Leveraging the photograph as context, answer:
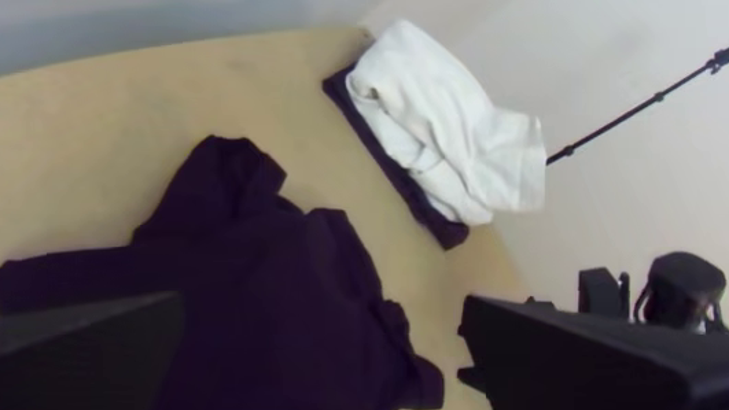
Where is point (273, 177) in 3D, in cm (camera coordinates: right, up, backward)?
(-6.8, 2.1, -35.4)

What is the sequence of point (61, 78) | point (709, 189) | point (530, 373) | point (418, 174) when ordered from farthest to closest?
point (709, 189)
point (418, 174)
point (61, 78)
point (530, 373)

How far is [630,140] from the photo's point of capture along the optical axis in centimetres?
152.8

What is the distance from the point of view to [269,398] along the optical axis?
0.990ft

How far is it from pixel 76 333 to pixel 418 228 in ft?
1.74

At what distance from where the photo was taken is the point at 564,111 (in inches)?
66.25

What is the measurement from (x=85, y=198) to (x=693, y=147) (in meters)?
1.80

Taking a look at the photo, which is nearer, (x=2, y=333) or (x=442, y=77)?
(x=2, y=333)

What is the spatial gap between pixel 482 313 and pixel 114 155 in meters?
0.33

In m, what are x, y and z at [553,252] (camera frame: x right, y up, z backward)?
(0.771, -0.197, -1.811)

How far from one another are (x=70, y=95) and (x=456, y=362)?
485 millimetres

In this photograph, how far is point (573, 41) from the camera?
5.184ft

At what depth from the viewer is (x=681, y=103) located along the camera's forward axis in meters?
1.39

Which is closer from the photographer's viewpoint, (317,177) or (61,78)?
(61,78)

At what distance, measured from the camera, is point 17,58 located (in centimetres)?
42.5

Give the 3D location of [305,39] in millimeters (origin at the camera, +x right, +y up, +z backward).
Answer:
(-75, 217, -589)

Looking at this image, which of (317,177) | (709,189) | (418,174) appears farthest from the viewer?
(709,189)

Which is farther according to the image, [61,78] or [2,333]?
[61,78]

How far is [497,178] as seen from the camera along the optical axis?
1.871 ft

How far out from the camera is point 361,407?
343mm

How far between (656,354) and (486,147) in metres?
0.54

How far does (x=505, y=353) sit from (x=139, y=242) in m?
0.27

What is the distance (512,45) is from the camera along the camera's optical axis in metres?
1.71
